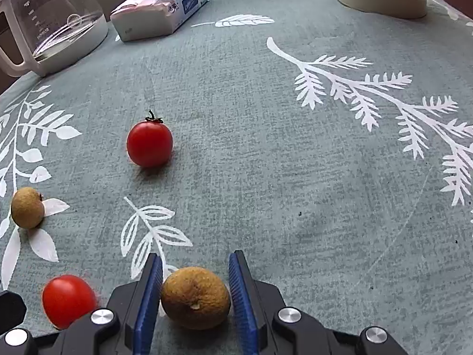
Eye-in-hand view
Before I do anything, I need to know how wide the small red tomato seen at (149, 140) is.
(1) 0.030 m
(2) 0.058 m
(3) 0.112 m
1
What depth would a depth sensor at the camera report for the tissue pack seen at (154, 12)?
(1) 0.312 m
(2) 0.083 m
(3) 0.161 m
(4) 0.043 m
1
What is the true 3D distance from the tissue pack seen at (154, 12) to the brown-yellow fruit seen at (193, 296)?
(1) 0.167 m
(2) 0.662 m
(3) 0.084 m
(4) 0.333 m
4
How far back from the lens is the brown-yellow fruit seen at (193, 296)?
(1) 0.107 m
(2) 0.061 m
1
